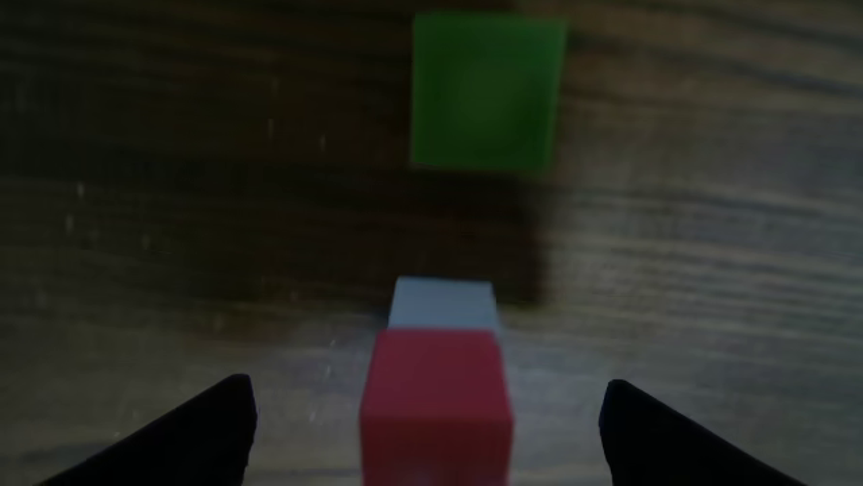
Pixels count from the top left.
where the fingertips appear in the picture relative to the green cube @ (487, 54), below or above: Below
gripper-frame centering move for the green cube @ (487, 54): Right: 1.0 cm / up: 7.1 cm
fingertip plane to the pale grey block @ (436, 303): 2.1 cm
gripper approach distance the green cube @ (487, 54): 1.4 cm
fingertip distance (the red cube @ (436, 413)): 2.7 cm
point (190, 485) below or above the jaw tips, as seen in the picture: Below
